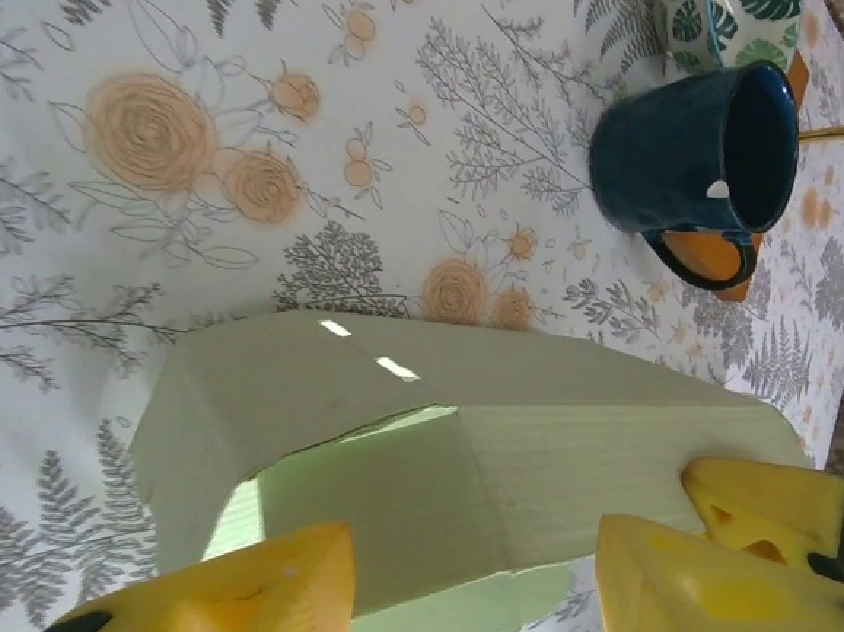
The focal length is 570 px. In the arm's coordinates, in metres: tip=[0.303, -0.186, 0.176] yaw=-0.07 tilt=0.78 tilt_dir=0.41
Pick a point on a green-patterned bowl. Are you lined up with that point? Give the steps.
Green-patterned bowl: pixel (712, 31)
Where the gripper would land if it went straight down: (397, 504)
Offset right in the picture ≈ 0.264 m
Offset up in the picture ≈ 0.176 m
Picture right, in the arm's axes = (cos(yaw), sin(yaw)) = (cos(-0.07), sin(-0.07)) = (0.998, -0.070)
Picture up, in the arm's axes = (-sin(yaw), cos(yaw)) = (0.070, 0.998)
Move = offset right × picture right + offset up × picture up = 0.264 × (0.998, -0.070) + 0.176 × (0.070, 0.998) = (0.276, 0.157) m
New position = tip + move = (0.303, -0.186) + (0.276, 0.157) = (0.579, -0.029) m
Length of the move = √(0.276² + 0.157²) = 0.318 m
Lined up (within 0.02 m)? 0.318 ≥ 0.02, so no
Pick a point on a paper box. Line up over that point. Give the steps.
Paper box: pixel (471, 450)
Where the gripper would land if it went straight down: (397, 504)
Offset right in the picture ≈ 0.020 m
Offset up in the picture ≈ 0.006 m
Picture right, in the arm's axes = (cos(yaw), sin(yaw)) = (cos(-0.07), sin(-0.07)) = (0.998, -0.070)
Picture up, in the arm's axes = (-sin(yaw), cos(yaw)) = (0.070, 0.998)
Move = offset right × picture right + offset up × picture up = 0.020 × (0.998, -0.070) + 0.006 × (0.070, 0.998) = (0.020, 0.005) m
New position = tip + move = (0.303, -0.186) + (0.020, 0.005) = (0.323, -0.181) m
Length of the move = √(0.020² + 0.005²) = 0.021 m
Already lined up (within 0.02 m)? 0.021 ≥ 0.02, so no
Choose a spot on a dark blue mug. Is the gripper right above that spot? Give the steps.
Dark blue mug: pixel (696, 155)
Where the gripper would land if it went straight down: (397, 504)
Offset right in the picture ≈ 0.220 m
Offset up in the picture ≈ 0.101 m
Picture right, in the arm's axes = (cos(yaw), sin(yaw)) = (cos(-0.07), sin(-0.07)) = (0.998, -0.070)
Picture up, in the arm's axes = (-sin(yaw), cos(yaw)) = (0.070, 0.998)
Move = offset right × picture right + offset up × picture up = 0.220 × (0.998, -0.070) + 0.101 × (0.070, 0.998) = (0.227, 0.085) m
New position = tip + move = (0.303, -0.186) + (0.227, 0.085) = (0.530, -0.101) m
Length of the move = √(0.227² + 0.085²) = 0.242 m
Lined up (within 0.02 m)? 0.242 ≥ 0.02, so no
